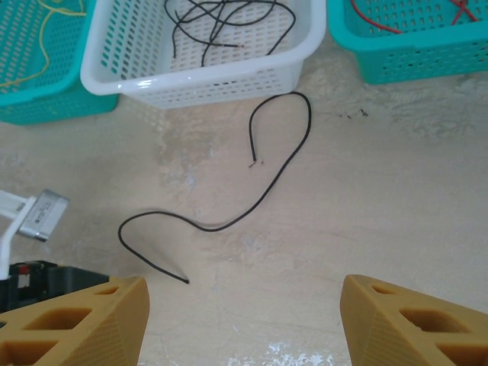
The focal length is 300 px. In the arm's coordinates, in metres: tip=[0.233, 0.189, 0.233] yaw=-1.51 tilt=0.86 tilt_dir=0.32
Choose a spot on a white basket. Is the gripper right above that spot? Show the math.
White basket: at (198, 80)
Spot straight below the gripper: (310, 292)
Gap right in the image ~ -0.081 m
Gap up in the image ~ 0.187 m
Image right, in the arm's axes = (cos(yaw), sin(yaw)) = (cos(-1.51), sin(-1.51)) = (0.061, -0.998)
Image up, in the arm's axes = (-sin(yaw), cos(yaw)) = (0.998, 0.061)
Move = gap right * image right + gap up * image up = -0.081 * (0.061, -0.998) + 0.187 * (0.998, 0.061) = (0.182, 0.092) m
New position = tip + move = (0.233, 0.189) + (0.182, 0.092) = (0.415, 0.281) m
Length of the move = sqrt(0.182**2 + 0.092**2) = 0.204 m
Lined up (within 0.02 m)? 0.204 >= 0.02, so no
